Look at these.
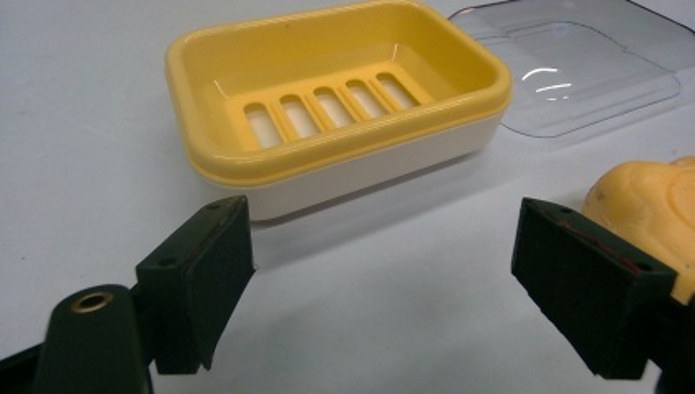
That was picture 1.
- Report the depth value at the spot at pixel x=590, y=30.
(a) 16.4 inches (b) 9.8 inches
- b
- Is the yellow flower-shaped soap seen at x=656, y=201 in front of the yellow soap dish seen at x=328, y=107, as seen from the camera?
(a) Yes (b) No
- a
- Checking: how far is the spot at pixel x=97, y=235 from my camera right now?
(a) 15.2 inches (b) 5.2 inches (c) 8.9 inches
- b
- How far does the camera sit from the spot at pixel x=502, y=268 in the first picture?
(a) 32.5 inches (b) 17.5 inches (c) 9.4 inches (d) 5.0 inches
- d
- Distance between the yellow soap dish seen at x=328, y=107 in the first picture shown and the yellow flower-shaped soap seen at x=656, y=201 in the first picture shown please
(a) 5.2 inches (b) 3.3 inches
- a
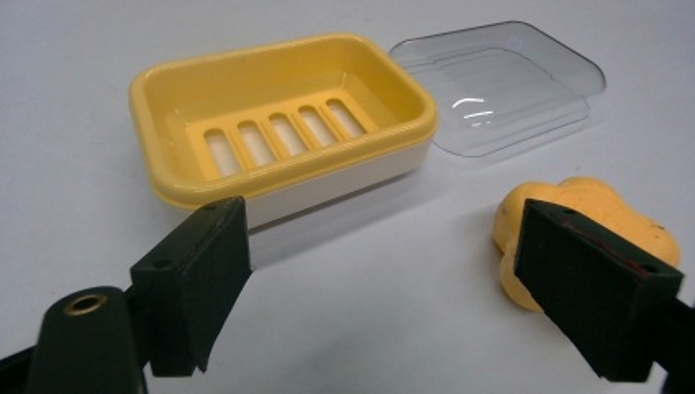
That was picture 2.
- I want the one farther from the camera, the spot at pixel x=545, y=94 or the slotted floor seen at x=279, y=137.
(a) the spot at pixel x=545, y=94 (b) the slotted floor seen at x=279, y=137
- a
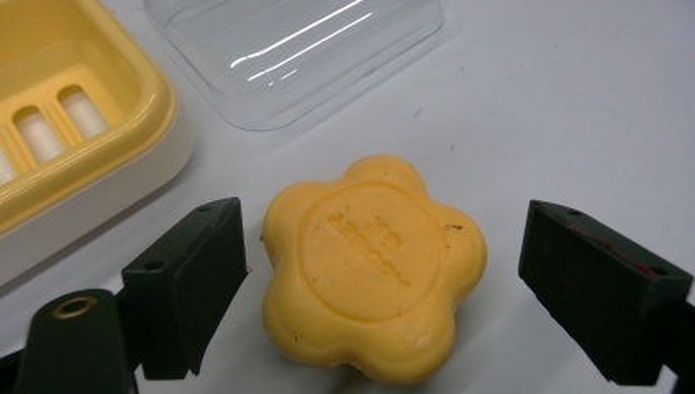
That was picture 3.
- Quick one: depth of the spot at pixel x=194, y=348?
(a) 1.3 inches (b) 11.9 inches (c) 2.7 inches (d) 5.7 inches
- c
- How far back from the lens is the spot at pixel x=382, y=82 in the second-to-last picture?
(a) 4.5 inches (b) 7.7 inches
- b
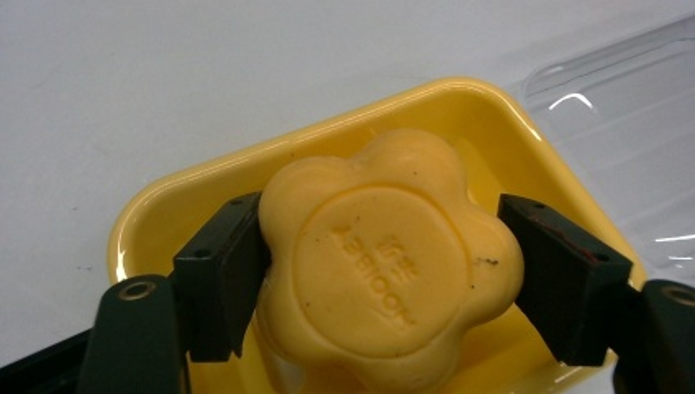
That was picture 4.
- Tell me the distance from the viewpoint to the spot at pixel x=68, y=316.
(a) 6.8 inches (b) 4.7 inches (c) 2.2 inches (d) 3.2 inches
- b
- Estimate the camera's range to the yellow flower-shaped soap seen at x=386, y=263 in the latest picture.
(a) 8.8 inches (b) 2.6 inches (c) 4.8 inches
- b
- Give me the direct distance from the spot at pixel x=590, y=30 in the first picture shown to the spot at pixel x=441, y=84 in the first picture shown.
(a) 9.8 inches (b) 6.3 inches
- b
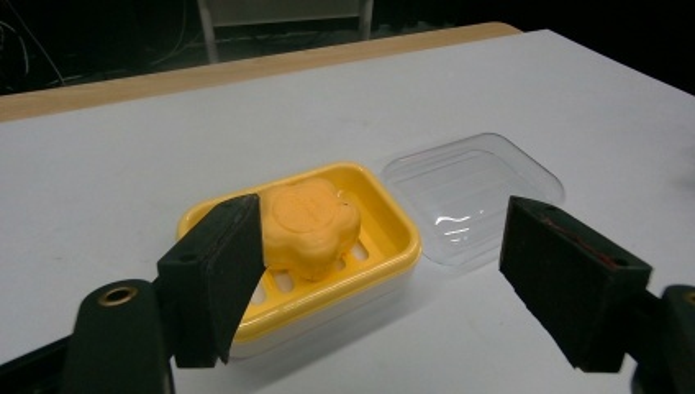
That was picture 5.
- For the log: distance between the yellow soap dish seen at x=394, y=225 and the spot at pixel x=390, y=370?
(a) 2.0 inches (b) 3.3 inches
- b
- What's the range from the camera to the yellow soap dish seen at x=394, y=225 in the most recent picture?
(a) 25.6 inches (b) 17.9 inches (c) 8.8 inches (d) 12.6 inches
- c
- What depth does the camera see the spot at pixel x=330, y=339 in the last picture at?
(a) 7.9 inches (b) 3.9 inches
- a
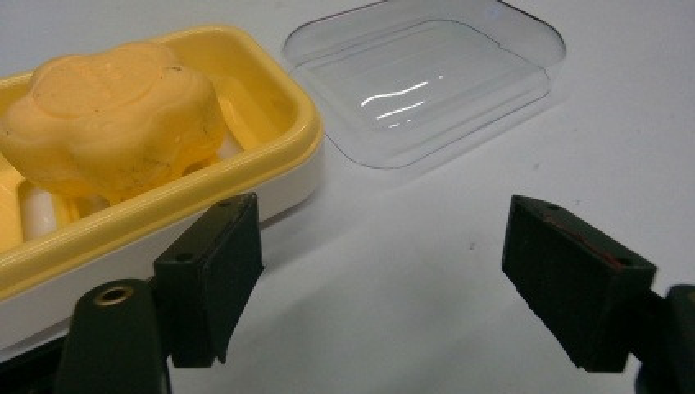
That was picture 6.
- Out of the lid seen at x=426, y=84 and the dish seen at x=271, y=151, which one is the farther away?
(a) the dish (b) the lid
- b
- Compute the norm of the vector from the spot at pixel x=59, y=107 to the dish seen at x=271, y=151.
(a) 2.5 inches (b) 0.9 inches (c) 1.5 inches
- a
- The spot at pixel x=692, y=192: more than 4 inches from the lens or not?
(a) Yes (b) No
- a
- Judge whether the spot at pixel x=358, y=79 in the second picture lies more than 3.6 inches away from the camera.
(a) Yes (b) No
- a
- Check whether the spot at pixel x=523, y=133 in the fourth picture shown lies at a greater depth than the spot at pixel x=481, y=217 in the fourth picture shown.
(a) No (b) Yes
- b
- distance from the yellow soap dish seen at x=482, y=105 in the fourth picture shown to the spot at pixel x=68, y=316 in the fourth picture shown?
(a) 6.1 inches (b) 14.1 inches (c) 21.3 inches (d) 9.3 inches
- a
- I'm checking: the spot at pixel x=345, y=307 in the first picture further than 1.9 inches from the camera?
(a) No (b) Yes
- b
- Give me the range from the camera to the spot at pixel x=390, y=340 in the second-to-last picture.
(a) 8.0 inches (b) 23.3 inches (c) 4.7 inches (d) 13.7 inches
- a
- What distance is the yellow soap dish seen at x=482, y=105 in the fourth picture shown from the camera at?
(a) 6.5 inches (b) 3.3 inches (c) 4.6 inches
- c
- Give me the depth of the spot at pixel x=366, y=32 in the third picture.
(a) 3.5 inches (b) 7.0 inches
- b
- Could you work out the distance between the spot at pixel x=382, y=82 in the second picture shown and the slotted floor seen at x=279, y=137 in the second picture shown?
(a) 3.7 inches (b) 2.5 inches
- b
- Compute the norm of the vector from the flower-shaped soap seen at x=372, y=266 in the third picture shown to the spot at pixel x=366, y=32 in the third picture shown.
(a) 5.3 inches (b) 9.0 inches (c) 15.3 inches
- a
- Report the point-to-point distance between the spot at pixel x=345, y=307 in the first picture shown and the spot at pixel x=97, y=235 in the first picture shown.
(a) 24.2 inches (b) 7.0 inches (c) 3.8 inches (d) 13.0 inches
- c
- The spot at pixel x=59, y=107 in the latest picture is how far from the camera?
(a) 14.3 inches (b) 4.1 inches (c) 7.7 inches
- b
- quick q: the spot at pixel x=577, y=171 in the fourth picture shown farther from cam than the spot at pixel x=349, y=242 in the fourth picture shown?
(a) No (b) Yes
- b
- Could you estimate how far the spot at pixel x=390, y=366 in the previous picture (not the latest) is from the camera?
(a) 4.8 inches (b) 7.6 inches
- b
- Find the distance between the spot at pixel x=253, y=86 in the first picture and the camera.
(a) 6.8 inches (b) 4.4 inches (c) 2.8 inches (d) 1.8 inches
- a
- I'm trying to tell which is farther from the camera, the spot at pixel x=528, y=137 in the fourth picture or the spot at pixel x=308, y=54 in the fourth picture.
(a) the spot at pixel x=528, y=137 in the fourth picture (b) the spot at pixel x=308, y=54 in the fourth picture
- b
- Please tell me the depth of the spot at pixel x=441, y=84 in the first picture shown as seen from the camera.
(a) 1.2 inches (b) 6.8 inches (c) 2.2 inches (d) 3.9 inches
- b
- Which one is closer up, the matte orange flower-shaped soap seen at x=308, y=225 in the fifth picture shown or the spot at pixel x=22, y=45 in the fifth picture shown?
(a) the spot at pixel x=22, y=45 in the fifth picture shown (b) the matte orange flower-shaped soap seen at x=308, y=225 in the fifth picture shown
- b
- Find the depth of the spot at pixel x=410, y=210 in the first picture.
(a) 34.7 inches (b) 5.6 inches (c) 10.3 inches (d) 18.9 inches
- b
